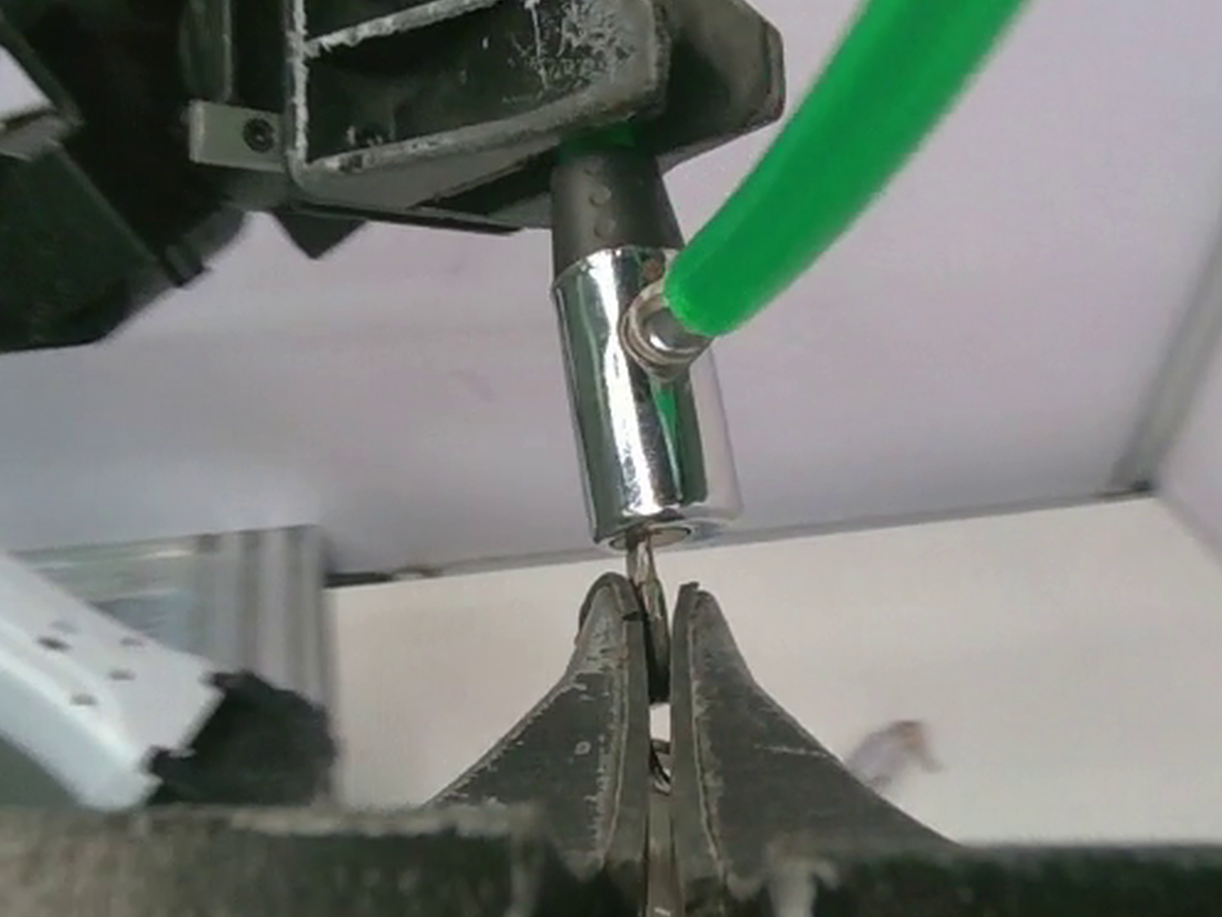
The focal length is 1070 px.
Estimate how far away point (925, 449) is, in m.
0.908
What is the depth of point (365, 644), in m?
0.703
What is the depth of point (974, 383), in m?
0.878
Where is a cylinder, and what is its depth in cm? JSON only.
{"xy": [646, 420], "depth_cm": 14.0}
